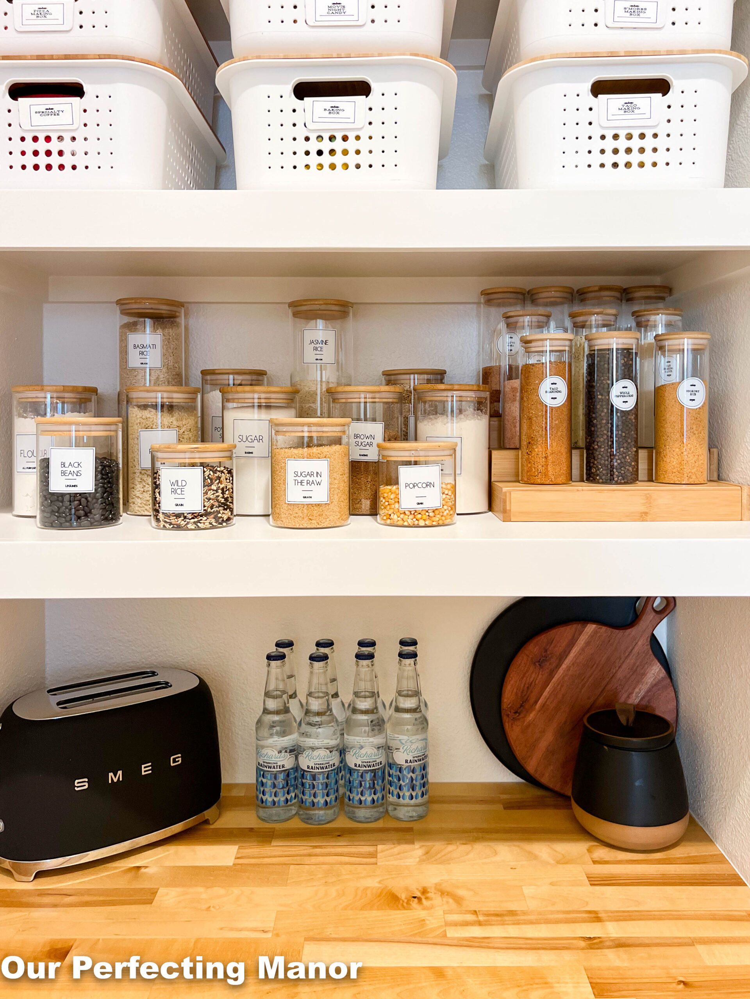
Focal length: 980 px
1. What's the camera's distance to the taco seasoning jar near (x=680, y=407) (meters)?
Estimated at 1.23m.
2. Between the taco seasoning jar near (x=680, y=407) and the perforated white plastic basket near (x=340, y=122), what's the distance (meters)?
~0.54m
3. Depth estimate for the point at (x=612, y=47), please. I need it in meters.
I'd estimate 1.13m.
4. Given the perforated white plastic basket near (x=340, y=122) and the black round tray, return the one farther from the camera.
The black round tray is farther.
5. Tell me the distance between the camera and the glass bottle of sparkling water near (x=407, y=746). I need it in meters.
Around 1.37m.
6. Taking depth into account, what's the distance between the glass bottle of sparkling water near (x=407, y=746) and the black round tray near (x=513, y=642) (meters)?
About 0.23m.
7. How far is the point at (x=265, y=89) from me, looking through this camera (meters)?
1.14m from the camera.
